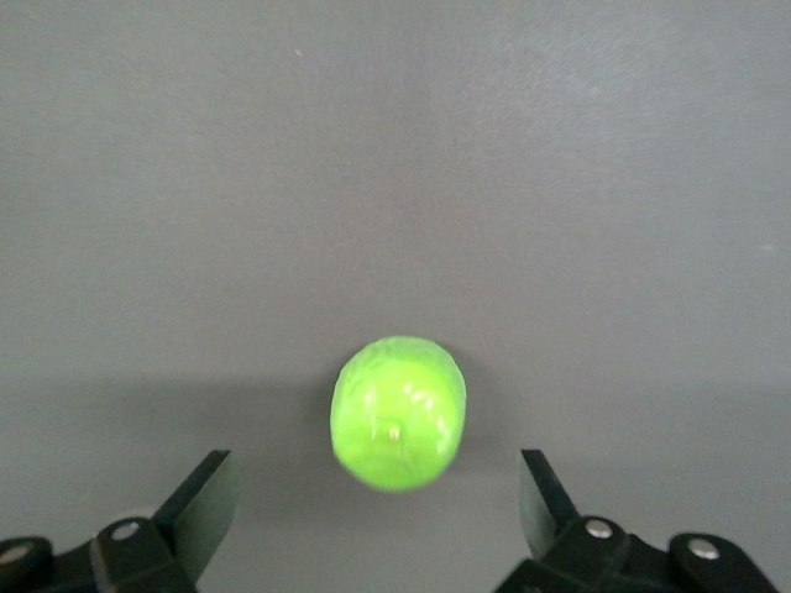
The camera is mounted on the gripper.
the apple @ (399, 414) physical width = 70 mm
